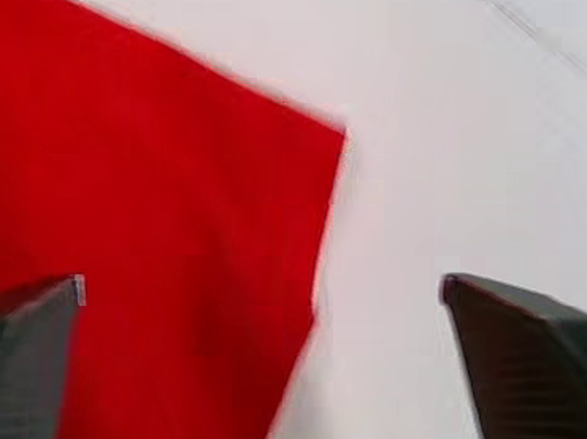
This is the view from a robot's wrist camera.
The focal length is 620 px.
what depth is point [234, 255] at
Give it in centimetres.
14.6 centimeters.
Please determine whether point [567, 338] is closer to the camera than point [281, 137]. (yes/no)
Yes.
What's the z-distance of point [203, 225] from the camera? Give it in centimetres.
14.7 centimeters.
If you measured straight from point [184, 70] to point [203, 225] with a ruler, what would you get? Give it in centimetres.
4.6 centimeters.
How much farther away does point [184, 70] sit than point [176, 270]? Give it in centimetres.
2.4 centimeters.
